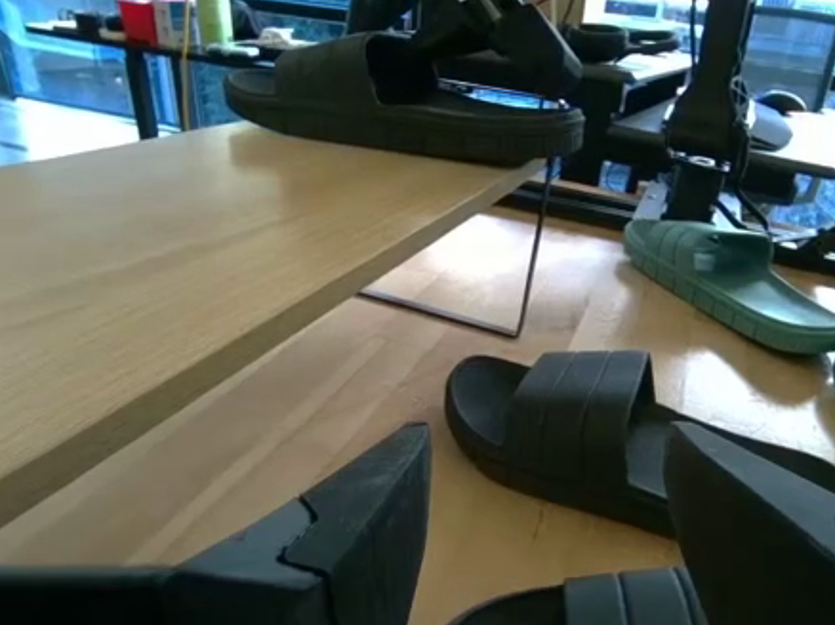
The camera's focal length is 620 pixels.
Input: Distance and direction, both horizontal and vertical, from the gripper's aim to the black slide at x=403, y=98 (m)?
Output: left: 0.070, then up: 0.071
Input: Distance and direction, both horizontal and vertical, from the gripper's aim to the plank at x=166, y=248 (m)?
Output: left: 0.131, then up: 0.012
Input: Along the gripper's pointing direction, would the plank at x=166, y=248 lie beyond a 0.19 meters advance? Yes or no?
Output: No.
